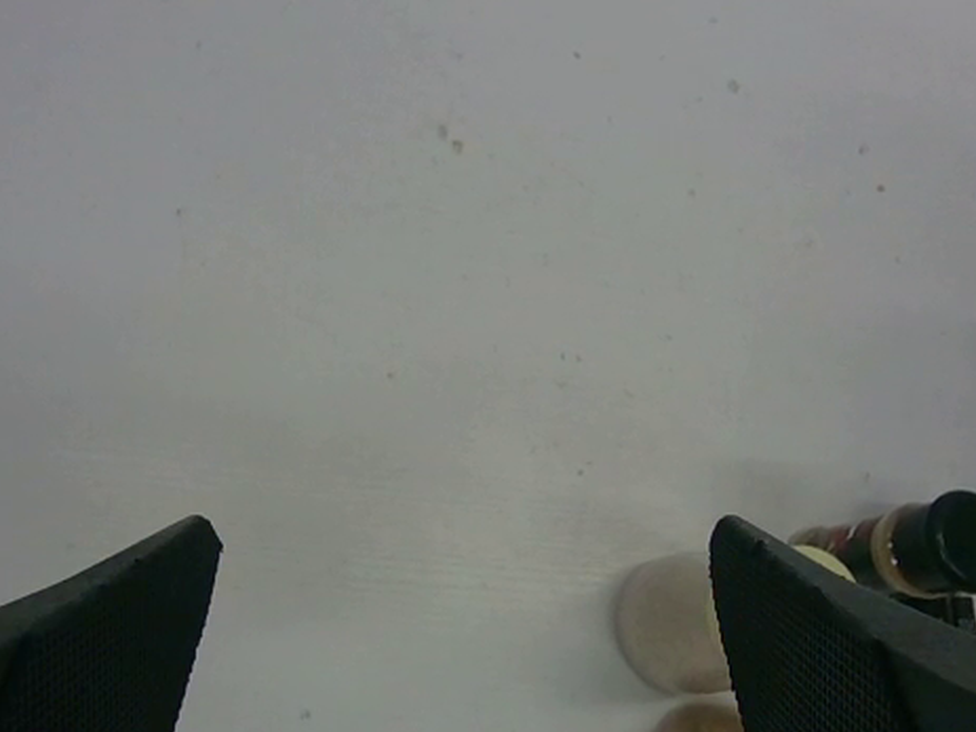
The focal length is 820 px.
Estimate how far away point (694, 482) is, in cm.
41.0
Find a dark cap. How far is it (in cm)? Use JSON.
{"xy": [955, 545], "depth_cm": 31.6}
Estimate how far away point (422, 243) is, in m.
0.405
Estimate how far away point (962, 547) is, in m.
0.316
